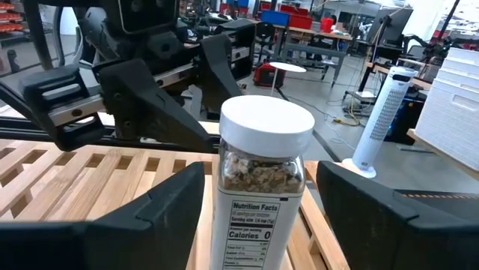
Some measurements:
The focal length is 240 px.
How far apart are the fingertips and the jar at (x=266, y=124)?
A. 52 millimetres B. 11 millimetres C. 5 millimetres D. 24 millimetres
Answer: D.
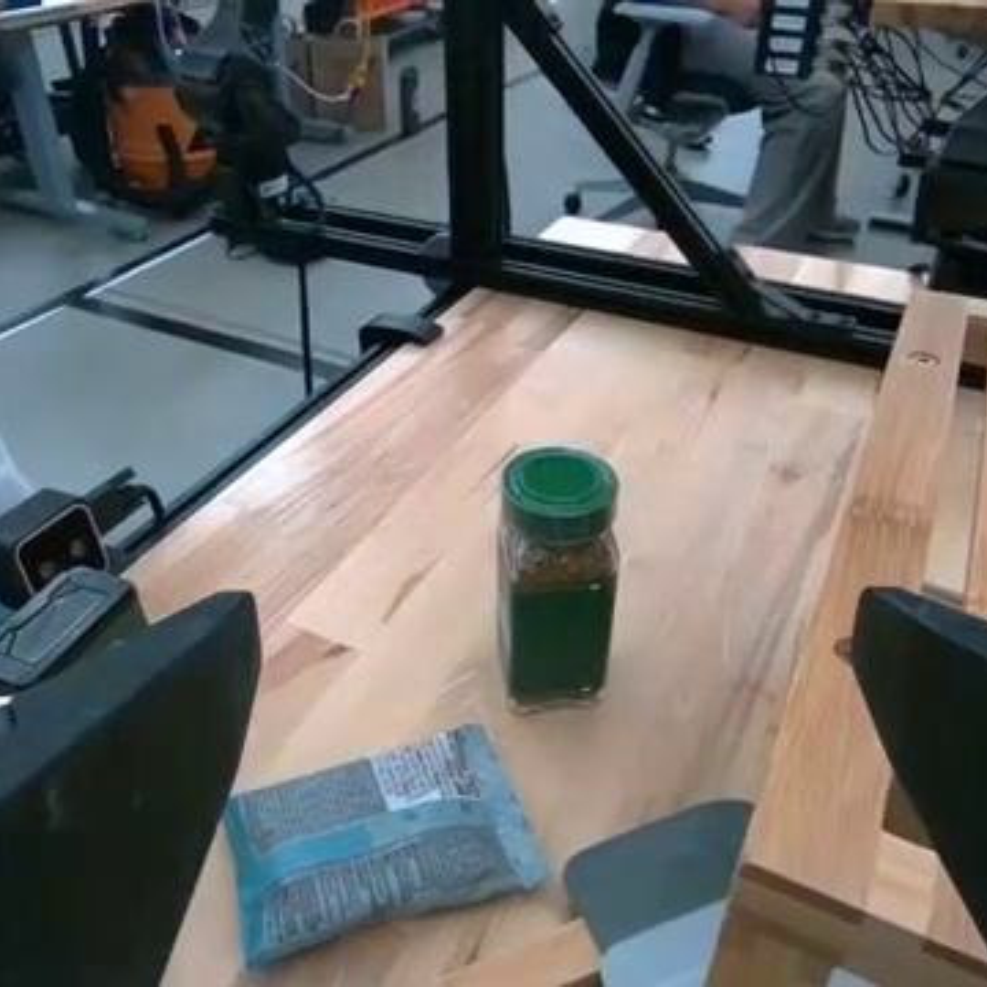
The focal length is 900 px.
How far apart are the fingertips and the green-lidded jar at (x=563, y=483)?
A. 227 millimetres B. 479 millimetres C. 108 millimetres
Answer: A.
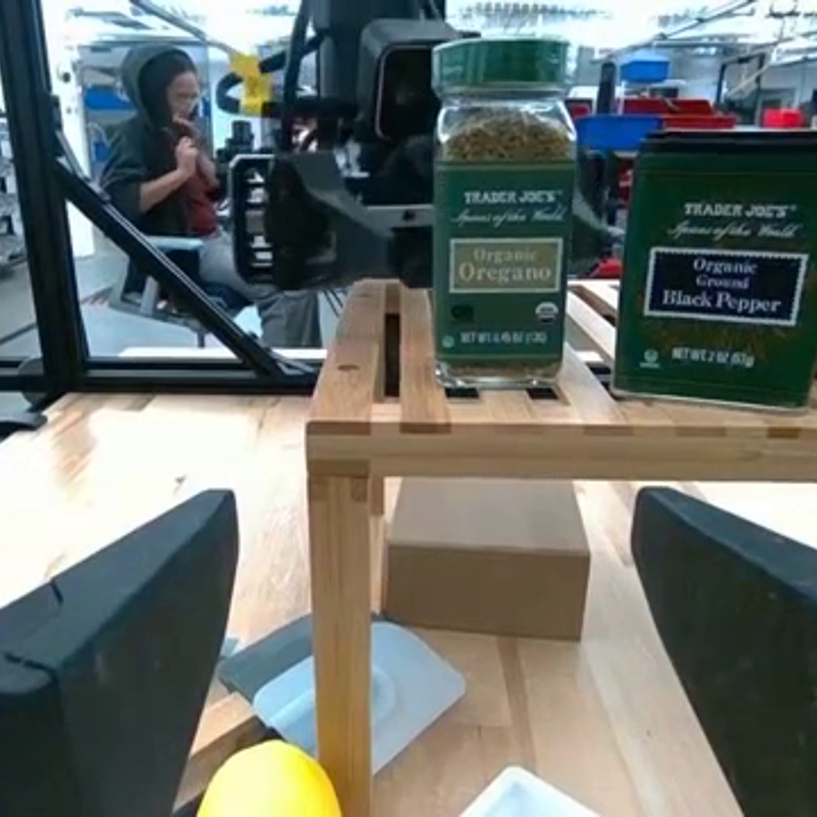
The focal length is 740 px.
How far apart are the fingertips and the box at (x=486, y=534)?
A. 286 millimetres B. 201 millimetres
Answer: A.
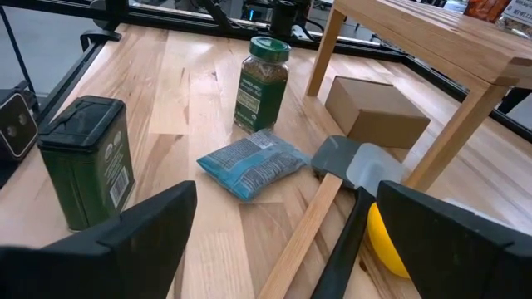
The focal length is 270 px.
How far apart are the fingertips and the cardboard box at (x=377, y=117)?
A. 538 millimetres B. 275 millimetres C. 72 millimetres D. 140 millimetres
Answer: B.
